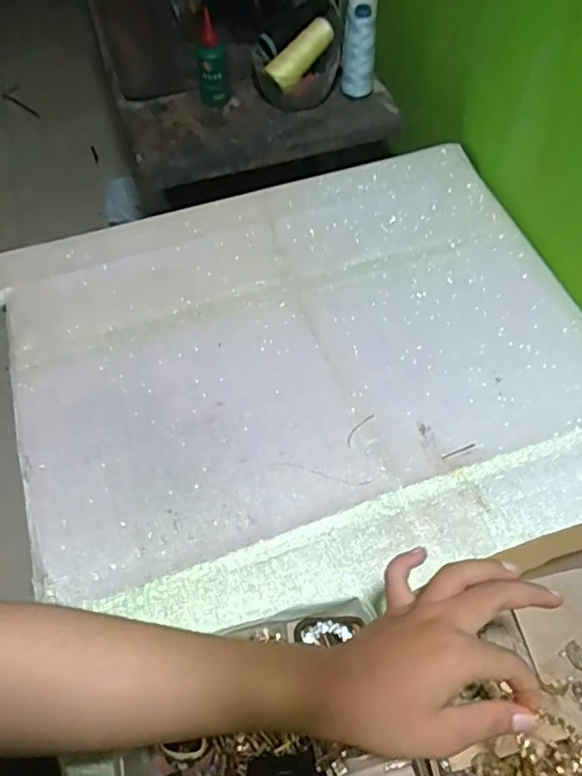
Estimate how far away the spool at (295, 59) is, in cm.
78.3
